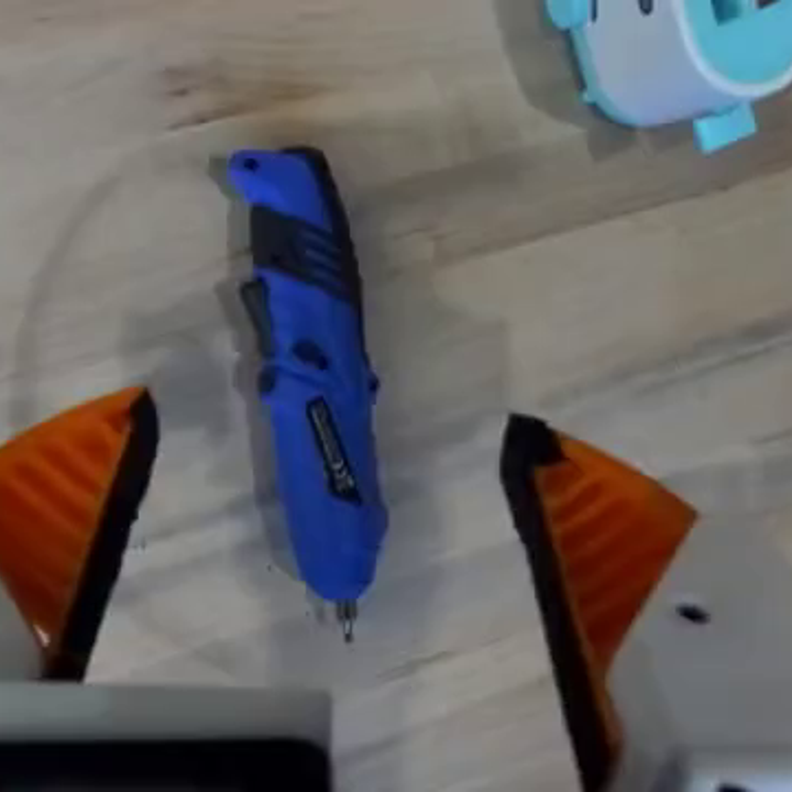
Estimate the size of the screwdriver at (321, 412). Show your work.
True size ≈ 22.7 cm
Edges: (277, 151), (356, 620)
Apparent size = √((356 − 277)² + (620 − 151)²) = 476 px
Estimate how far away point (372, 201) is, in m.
0.385
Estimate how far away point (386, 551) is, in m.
0.406
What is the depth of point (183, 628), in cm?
39.0
